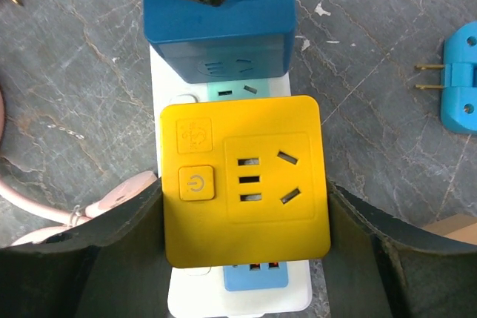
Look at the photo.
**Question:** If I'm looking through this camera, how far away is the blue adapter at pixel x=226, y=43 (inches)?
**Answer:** 4.9

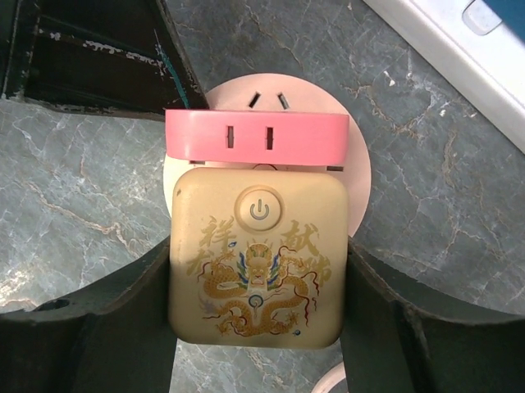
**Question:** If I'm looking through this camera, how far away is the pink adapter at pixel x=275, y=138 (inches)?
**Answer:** 4.6

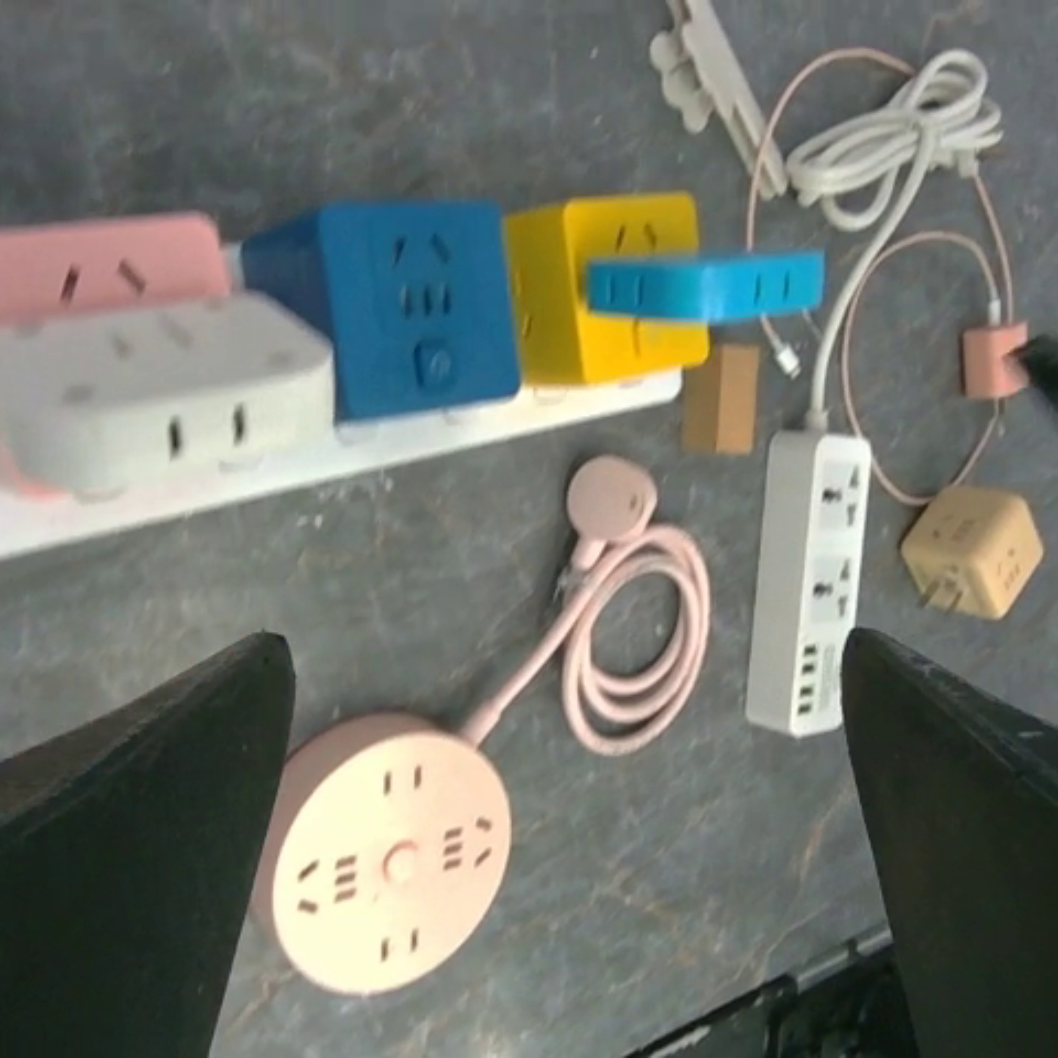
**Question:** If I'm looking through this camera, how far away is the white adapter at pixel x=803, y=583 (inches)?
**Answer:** 19.2

